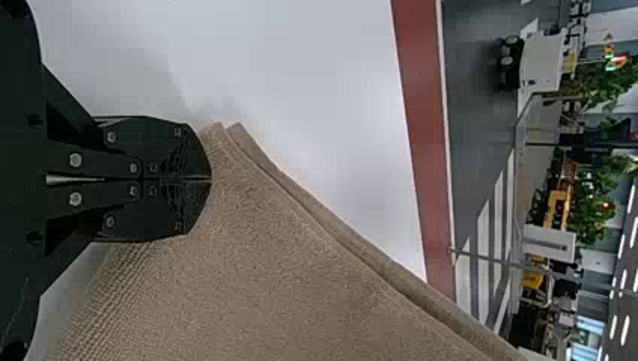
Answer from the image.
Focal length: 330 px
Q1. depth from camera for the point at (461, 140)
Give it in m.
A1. The camera's distance to the point at (461, 140) comes out to 3.40 m.

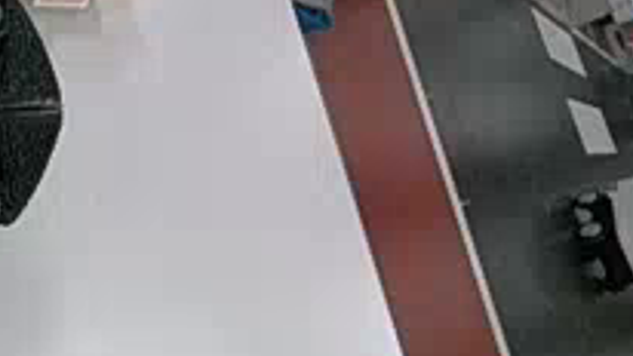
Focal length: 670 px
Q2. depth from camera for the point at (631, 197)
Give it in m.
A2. The camera's distance to the point at (631, 197) comes out to 4.70 m.

